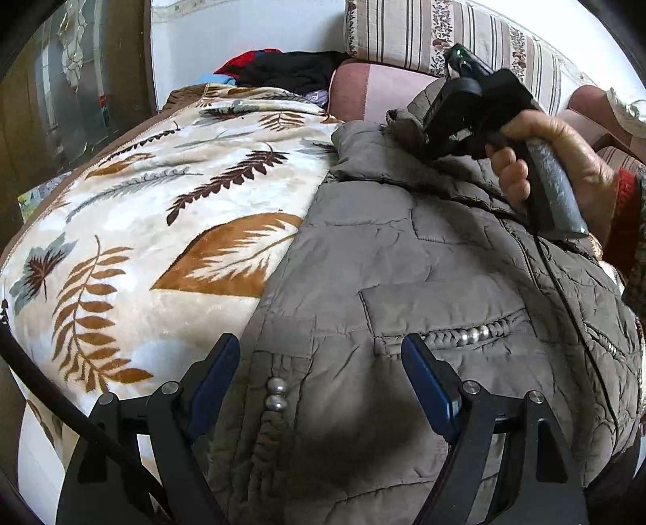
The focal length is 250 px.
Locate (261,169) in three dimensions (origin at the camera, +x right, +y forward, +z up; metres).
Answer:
(-0.083, 0.319, 0.140)

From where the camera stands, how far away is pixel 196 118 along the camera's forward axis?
1.630 feet

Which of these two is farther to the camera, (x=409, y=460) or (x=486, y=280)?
(x=486, y=280)

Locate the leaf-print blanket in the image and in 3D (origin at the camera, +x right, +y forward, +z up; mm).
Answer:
(154, 226), at (-183, 224, 47)

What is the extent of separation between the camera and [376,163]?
0.265 meters

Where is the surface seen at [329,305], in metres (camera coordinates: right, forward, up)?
(0.005, 0.155, -0.022)

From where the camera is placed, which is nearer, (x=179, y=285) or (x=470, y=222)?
(x=179, y=285)

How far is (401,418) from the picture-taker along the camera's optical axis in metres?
0.111

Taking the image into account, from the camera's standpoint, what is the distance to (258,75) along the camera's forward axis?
60.6 centimetres

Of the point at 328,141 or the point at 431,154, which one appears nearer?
the point at 431,154

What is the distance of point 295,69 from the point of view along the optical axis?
59.1 cm

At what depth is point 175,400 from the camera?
0.207 ft

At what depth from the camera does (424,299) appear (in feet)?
0.527

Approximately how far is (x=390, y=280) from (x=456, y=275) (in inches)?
2.33

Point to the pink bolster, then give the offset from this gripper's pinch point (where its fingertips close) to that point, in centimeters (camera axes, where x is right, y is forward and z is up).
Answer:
[360,91], offset (10.5, 40.1, 50.8)

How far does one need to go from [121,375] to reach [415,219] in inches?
11.30

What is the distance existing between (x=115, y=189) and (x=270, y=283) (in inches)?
13.43

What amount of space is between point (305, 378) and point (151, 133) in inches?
26.47

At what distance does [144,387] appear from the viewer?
12.4 cm
